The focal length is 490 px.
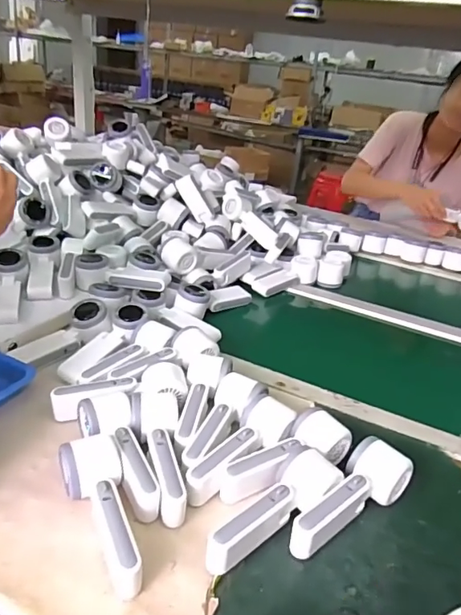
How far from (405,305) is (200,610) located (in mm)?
1110

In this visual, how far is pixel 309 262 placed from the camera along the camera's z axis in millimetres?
1084

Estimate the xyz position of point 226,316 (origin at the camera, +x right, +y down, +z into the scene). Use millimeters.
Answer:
(-8, 20, 1044)

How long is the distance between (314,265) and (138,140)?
0.57m

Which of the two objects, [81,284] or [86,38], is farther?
[86,38]

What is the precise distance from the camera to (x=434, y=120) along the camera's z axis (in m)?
1.64

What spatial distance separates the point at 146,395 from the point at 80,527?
0.16 meters

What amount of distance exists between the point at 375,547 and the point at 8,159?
102.5 cm

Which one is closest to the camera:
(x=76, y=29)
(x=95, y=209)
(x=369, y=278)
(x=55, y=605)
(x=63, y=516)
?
(x=55, y=605)

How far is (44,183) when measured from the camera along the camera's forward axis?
1014mm

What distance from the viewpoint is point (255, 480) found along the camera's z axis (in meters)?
0.52

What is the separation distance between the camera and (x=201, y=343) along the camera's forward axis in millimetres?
717

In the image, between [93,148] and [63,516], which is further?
[93,148]

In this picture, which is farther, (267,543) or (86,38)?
(86,38)

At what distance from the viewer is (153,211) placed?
3.511 ft

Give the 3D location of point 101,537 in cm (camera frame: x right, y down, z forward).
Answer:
(-12.3, 22.0, 46.7)

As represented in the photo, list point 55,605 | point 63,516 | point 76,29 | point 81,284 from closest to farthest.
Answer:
1. point 55,605
2. point 63,516
3. point 81,284
4. point 76,29

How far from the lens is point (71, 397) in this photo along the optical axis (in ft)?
2.00

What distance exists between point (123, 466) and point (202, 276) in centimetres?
48.9

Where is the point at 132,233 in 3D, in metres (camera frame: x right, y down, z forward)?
(-0.201, -0.153, 1.009)

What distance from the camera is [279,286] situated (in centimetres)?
103.6

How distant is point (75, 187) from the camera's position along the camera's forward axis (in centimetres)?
104.6

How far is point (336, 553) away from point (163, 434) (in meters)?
0.22
